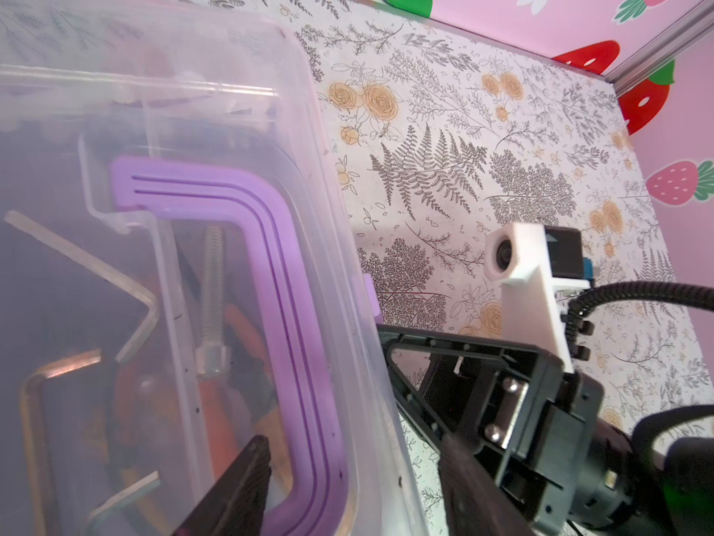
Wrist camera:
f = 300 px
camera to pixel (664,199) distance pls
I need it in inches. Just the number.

20

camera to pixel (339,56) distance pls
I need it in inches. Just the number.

12

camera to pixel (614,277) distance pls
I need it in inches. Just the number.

15

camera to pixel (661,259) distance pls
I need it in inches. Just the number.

18

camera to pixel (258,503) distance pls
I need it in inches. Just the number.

3

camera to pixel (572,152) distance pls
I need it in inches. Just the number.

17

